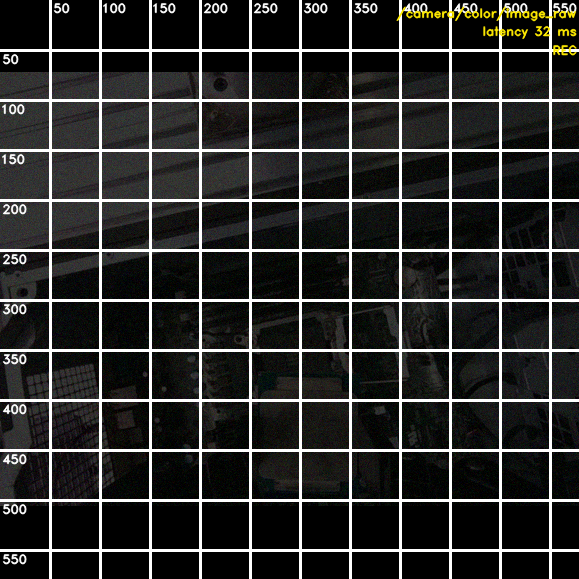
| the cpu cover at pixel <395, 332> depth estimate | 318mm |
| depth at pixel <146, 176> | 360mm |
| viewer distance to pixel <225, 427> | 319mm |
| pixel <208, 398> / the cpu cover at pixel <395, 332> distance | 179mm |
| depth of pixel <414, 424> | 321mm |
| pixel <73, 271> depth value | 188mm |
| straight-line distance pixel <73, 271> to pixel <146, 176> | 204mm |
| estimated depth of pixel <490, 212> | 325mm |
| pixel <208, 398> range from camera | 325mm |
